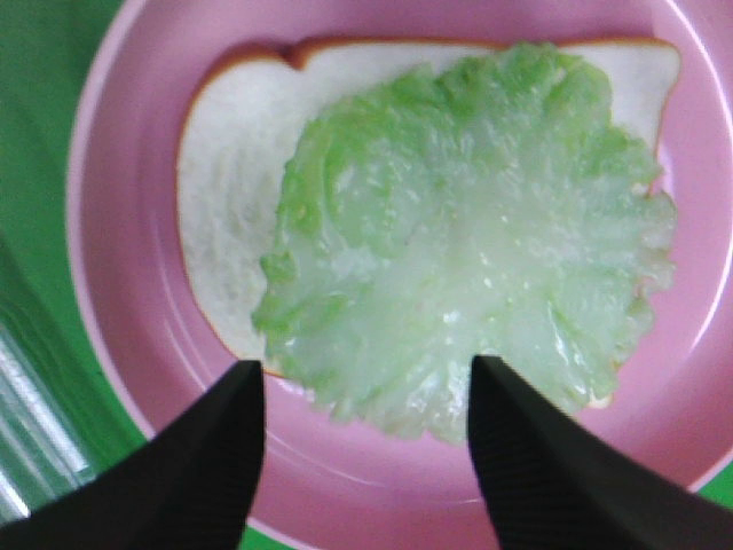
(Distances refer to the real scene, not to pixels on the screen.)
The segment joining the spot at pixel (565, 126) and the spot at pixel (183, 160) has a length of 10 cm.
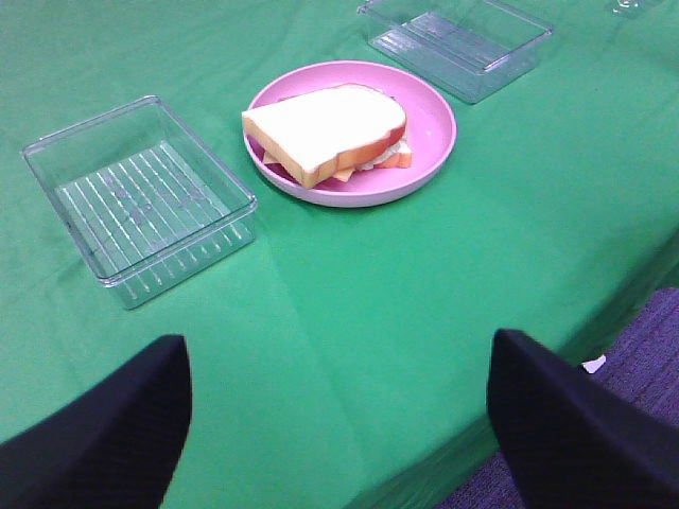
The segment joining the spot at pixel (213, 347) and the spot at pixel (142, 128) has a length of 26 cm.
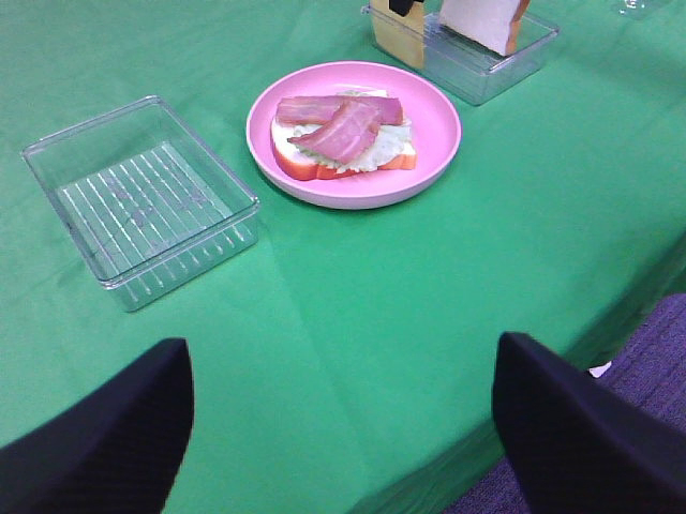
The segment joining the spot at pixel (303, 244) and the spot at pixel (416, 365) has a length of 14 cm.
